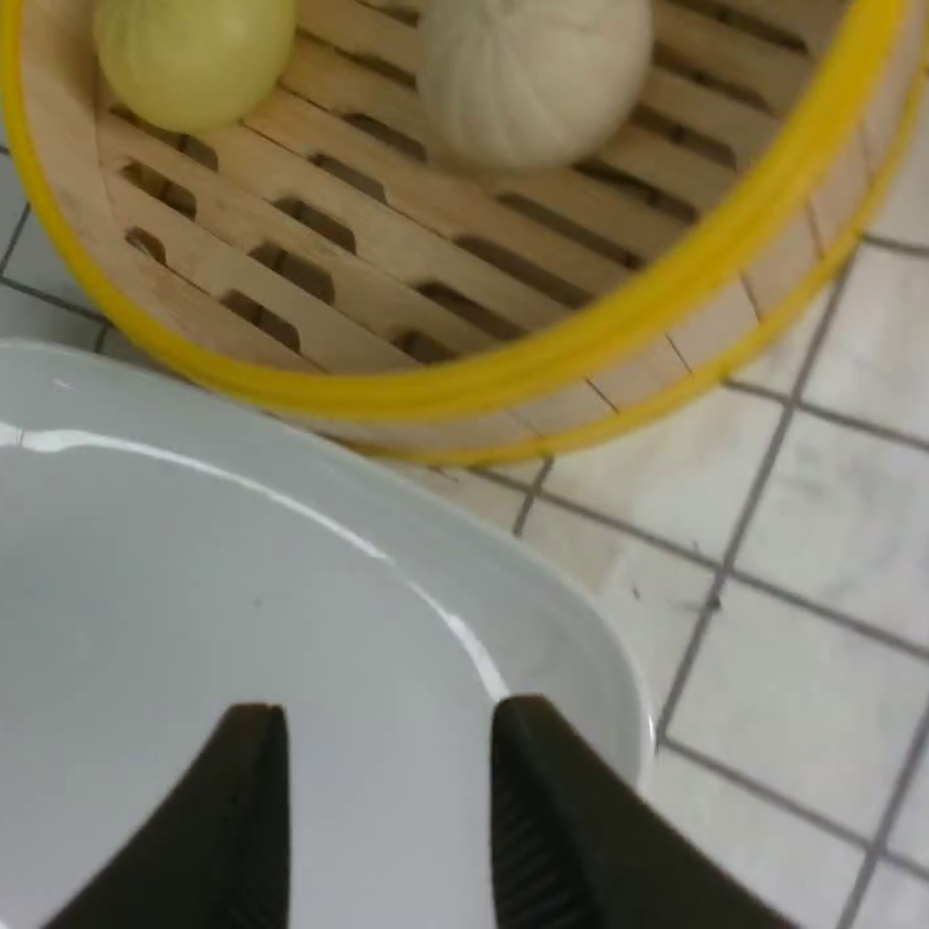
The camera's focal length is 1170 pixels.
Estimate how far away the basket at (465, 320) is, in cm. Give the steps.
Physical span ≈ 19.3 cm
Edges: (49, 232), (858, 232)
Apparent span = 858 - 49 = 809 px
Distance = focal length * physical span / apparent span = 1170 * 19.3 / 809 = 27.9 cm
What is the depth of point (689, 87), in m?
0.268
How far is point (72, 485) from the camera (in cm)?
35.1
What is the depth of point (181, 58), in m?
0.307
